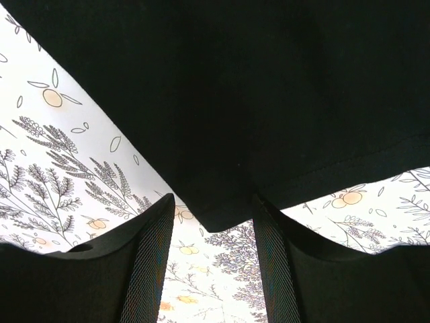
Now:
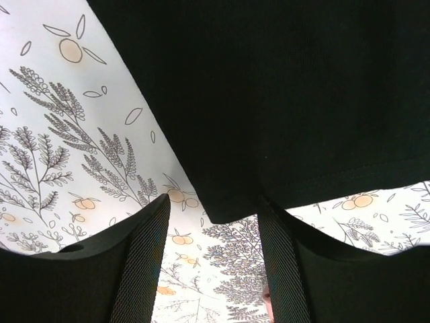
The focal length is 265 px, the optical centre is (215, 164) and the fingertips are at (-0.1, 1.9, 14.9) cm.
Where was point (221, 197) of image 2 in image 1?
[209, 207]
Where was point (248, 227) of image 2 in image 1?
[245, 233]
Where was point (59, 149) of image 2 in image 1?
[64, 179]
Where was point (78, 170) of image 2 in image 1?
[84, 195]
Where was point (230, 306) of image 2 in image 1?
[254, 312]
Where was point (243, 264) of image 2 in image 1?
[253, 269]
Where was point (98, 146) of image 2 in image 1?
[94, 173]
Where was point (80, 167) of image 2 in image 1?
[85, 193]
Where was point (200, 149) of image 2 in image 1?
[178, 166]
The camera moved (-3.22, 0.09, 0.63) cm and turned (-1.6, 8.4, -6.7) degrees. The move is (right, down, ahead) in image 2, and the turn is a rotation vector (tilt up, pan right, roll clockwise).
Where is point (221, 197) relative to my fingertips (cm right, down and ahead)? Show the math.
Same point in image 1: (209, 207)
Lens distortion: small
With the camera's turn undone = (209, 207) rotated by (1.6, -8.4, 6.7) degrees = (165, 197)
Parallax in x = 165 - 221 = -56 px
Pixels from centre = 165 - 215 = -50 px
Depth = (focal length * move right - pixels from centre * move ahead) / parallax = (265 * (-3.22) - (-50) * 0.63) / (-56) = (-853.3 - (-31.5)) / (-56) = -821.8 / (-56) = 14.7 cm
Right of the camera = (x - centre x) * depth / focal length = (221 - 215) * 14.7 / 265 = 0.3 cm
Down from the camera = (y - centre y) * depth / focal length = (197 - 164) * 14.7 / 265 = 1.8 cm
From the fingertips = (right, down, depth) - fingertips = (0.3, 1.8, 14.7) - (-0.1, 1.9, 14.9) = (0.4, -0.1, -0.2) cm
Would the fingertips close on that exact spot? yes
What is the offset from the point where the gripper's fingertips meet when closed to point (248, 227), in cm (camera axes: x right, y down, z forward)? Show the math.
Same point in image 1: (245, 233)
Lens distortion: small
With the camera's turn undone = (245, 233) rotated by (1.6, -8.4, 6.7) degrees = (198, 226)
Parallax in x = 198 - 248 = -50 px
Pixels from centre = 198 - 215 = -17 px
Depth = (focal length * move right - pixels from centre * move ahead) / parallax = (265 * (-3.22) - (-17) * 0.63) / (-50) = (-853.3 - (-10.71)) / (-50) = -842.59 / (-50) = 16.9 cm
Right of the camera = (x - centre x) * depth / focal length = (248 - 215) * 16.9 / 265 = 2.1 cm
Down from the camera = (y - centre y) * depth / focal length = (227 - 164) * 16.9 / 265 = 4.0 cm
From the fingertips = (right, down, depth) - fingertips = (2.1, 4.0, 16.9) - (-0.1, 1.9, 14.9) = (2.2, 2.1, 2.0) cm
Would the fingertips close on that exact spot? no
